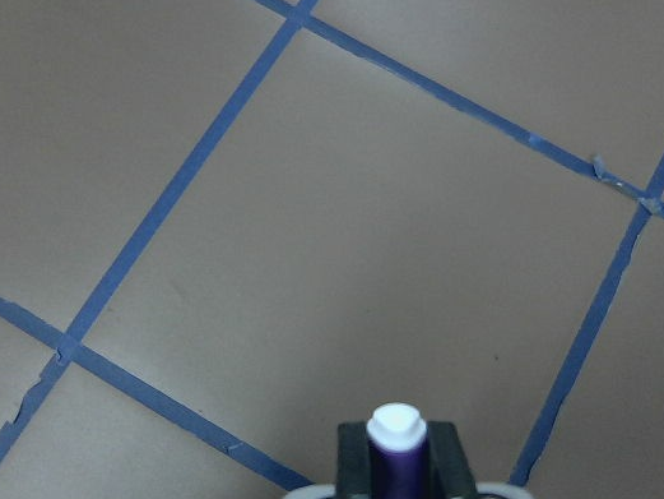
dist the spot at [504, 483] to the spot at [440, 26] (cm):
27.5
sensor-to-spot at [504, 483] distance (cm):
30.8
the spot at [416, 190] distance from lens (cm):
34.8
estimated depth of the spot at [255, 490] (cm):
30.5
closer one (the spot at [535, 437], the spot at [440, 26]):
spot at [535, 437]
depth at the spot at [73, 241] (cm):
33.7
